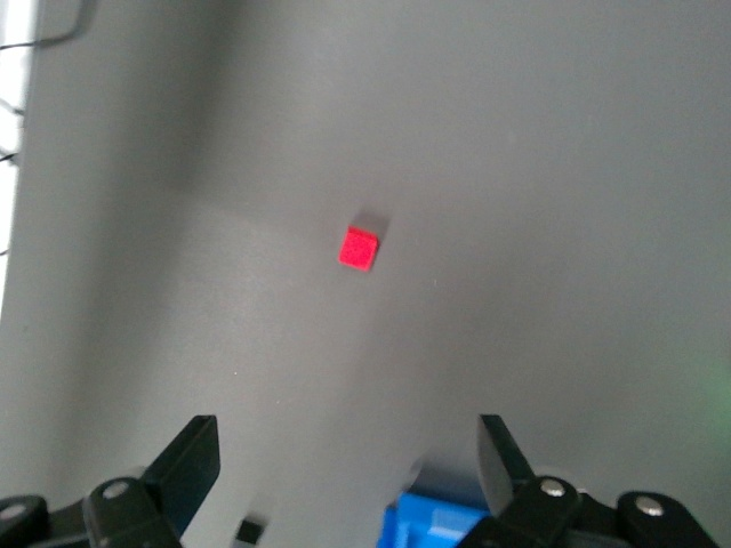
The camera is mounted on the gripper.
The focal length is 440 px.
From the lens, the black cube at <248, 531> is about 27.4 in away.
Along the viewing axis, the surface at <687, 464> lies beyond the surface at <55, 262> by 4.3 in.
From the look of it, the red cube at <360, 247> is 19.6 in from the camera.
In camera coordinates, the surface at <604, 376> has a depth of 23.5 in.
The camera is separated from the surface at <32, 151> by 19.3 in.
